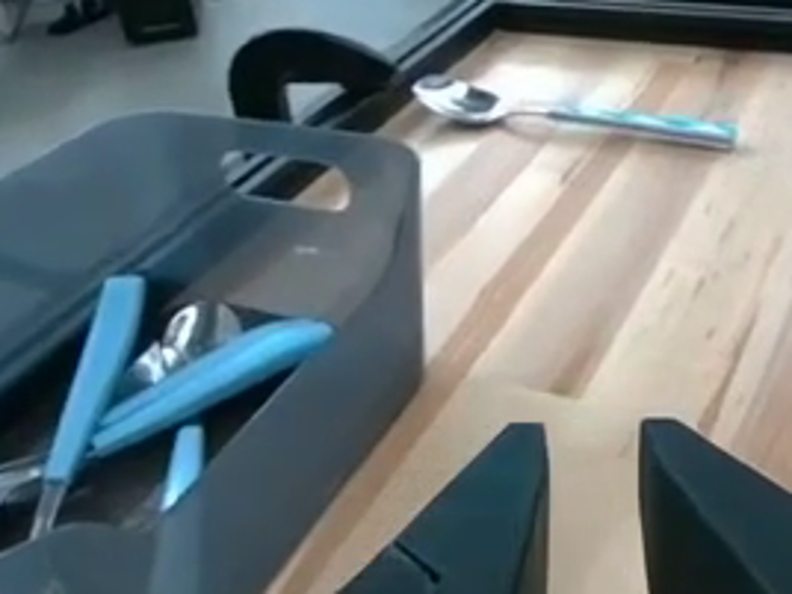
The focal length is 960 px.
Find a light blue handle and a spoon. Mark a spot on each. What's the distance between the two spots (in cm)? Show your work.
Light blue handle: pixel (267, 350), depth ≈ 33.4 cm
Spoon: pixel (459, 101), depth ≈ 52.9 cm
Gap in the image plane ≈ 13.9 cm
Depth gap = 52.9 - 33.4 = 19.5 cm
Straight-line distance = √(gap in the image plane² + depth gap²) = √(13.9² + 19.5²) = 23.9 cm
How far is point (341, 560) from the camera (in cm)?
28.2
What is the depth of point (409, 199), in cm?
30.8
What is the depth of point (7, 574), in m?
0.189
